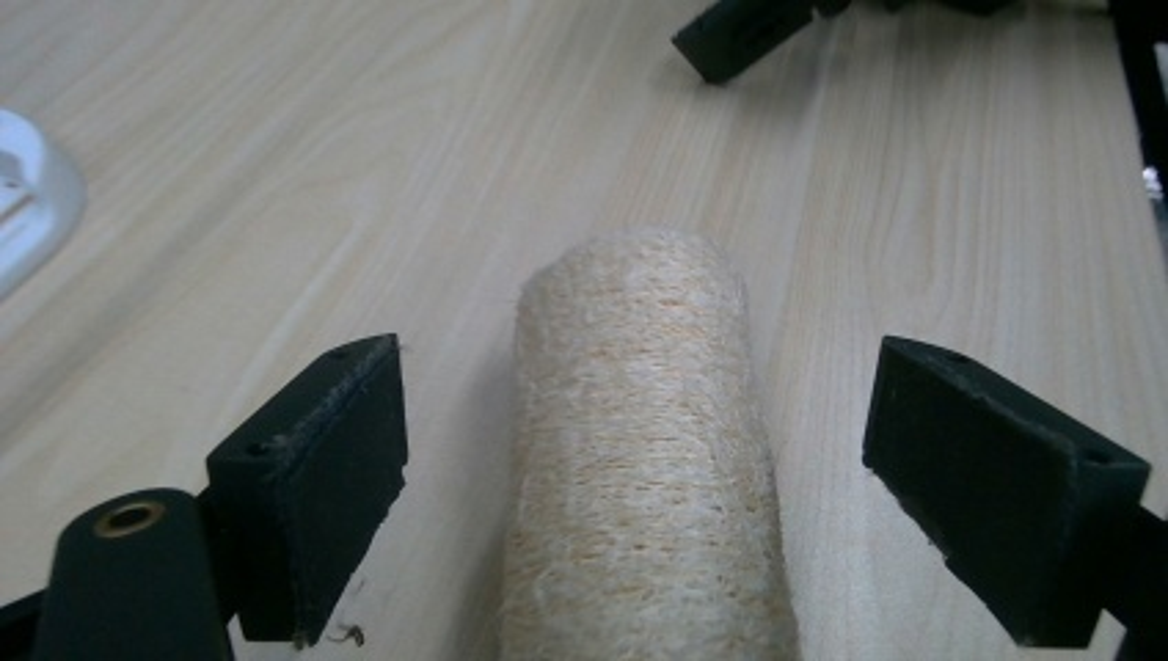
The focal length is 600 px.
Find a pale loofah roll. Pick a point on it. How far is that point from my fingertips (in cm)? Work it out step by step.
Where the fingertips would meet: pixel (635, 370), depth ≈ 11.4 cm
Pale loofah roll: pixel (643, 571), depth ≈ 8.2 cm
Forward = object depth - fingertip depth = 8.2 - 11.4 = -3.2 cm
Right of the fingertips ≈ -0.1 cm
Down from the fingertips ≈ 2.6 cm
Total distance = sqrt(forward^2 + right^2 + down^2) = sqrt((-3.2)^2 + (-0.1)^2 + 2.6^2) = 4.1 cm
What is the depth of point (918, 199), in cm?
18.9
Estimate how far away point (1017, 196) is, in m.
0.191
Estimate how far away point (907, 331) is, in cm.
16.2
